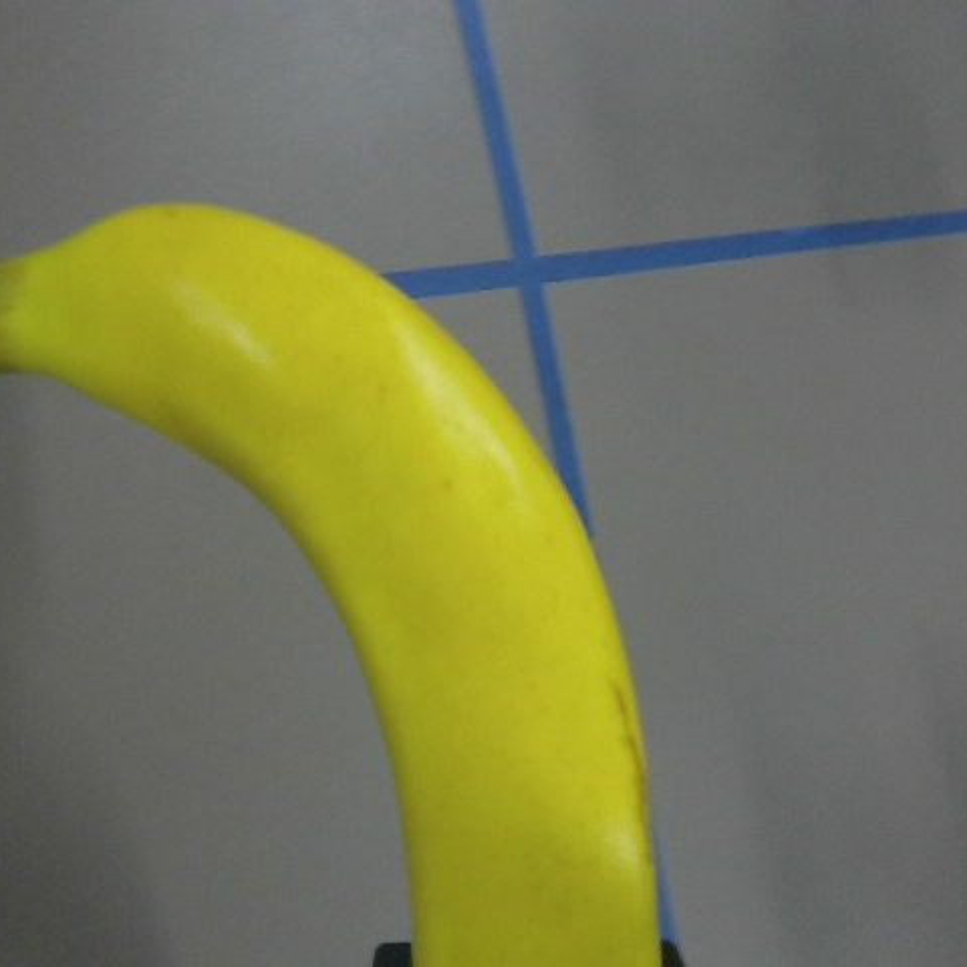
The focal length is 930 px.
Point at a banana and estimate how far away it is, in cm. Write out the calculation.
Position in the image: (206, 321)
Endpoints: (64, 242), (654, 893)
Size in pixels = sqrt((654 - 64)**2 + (893 - 242)**2) = 879 px
Real size ~ 13.4 cm
Depth = focal length * real size / size in pixels = 930 * 13.4 / 879 = 14.2 cm
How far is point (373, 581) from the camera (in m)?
0.131
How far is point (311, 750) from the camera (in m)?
0.304
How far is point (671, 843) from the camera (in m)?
0.357
